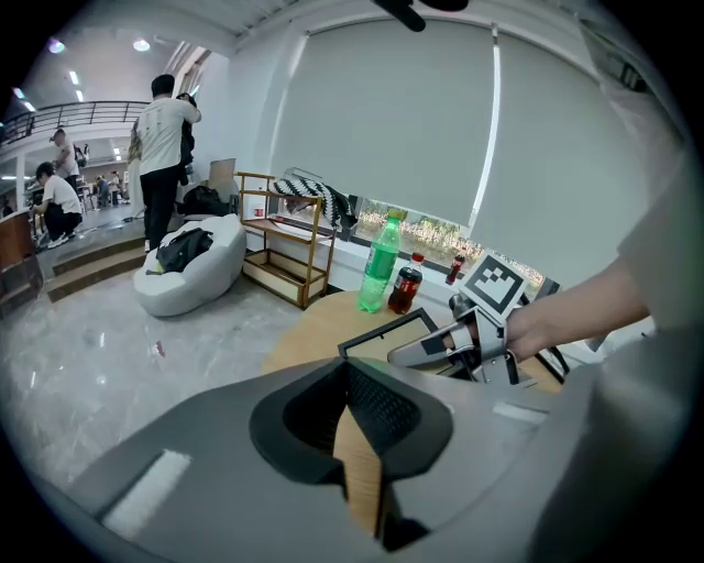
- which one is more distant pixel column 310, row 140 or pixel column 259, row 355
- pixel column 310, row 140
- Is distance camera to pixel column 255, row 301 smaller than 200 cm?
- yes
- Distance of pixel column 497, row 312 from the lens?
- around 13.8 cm
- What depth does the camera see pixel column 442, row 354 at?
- around 17.4 cm
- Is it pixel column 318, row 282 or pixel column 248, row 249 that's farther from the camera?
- pixel column 248, row 249
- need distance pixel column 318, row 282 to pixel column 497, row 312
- around 110.0 cm
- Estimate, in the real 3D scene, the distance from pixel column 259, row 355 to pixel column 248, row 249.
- around 127.2 cm
